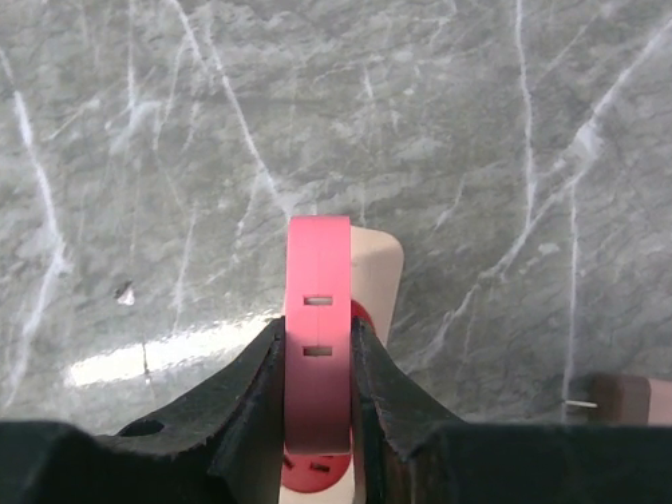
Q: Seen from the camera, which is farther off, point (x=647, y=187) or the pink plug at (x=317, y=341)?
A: point (x=647, y=187)
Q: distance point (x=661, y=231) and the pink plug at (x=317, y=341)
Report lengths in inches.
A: 7.5
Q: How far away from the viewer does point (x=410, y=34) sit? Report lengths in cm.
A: 26.3
